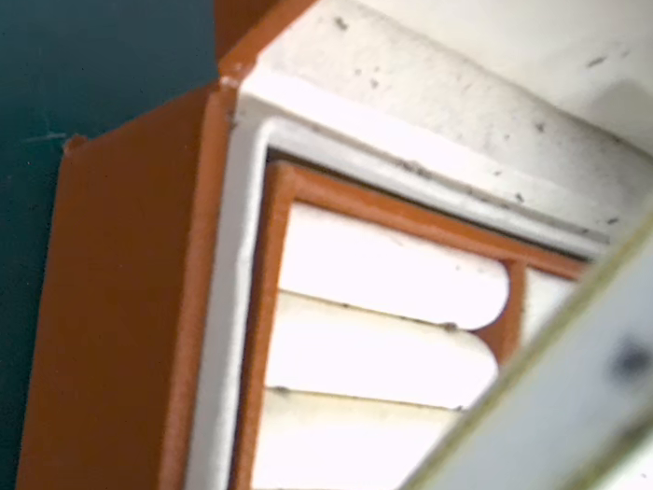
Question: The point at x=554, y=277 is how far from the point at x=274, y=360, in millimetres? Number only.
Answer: 67

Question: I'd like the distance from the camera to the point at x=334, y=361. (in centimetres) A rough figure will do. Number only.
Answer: 10

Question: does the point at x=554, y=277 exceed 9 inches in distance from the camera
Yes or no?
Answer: no

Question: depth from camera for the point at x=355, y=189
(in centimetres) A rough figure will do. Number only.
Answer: 11

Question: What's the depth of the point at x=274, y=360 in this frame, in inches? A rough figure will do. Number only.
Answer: 4

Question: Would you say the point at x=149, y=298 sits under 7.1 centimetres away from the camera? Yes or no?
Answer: no

